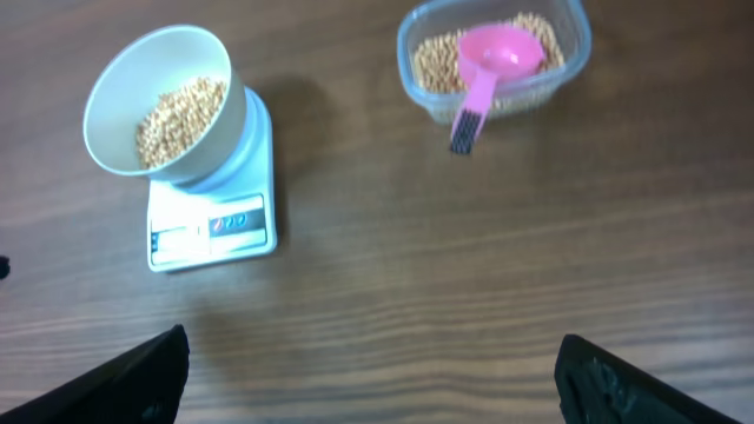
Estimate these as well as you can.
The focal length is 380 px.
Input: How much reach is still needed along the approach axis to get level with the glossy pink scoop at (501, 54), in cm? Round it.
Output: Approximately 33 centimetres
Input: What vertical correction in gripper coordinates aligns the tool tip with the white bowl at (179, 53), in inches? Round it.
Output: 2 inches up
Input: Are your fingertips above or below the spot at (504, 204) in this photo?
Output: Below
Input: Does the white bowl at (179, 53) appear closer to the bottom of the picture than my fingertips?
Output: No
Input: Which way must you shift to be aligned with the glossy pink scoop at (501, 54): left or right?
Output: Right
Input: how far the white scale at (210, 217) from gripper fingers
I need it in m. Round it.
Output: Approximately 0.36 metres
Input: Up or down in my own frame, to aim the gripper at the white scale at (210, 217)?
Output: Down
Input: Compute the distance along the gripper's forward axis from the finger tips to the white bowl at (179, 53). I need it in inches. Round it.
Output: Approximately 15 inches
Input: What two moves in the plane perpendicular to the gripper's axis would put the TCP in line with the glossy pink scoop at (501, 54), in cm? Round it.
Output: 12 centimetres to the right, then 6 centimetres up
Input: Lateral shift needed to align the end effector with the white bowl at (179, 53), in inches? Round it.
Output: 8 inches to the left
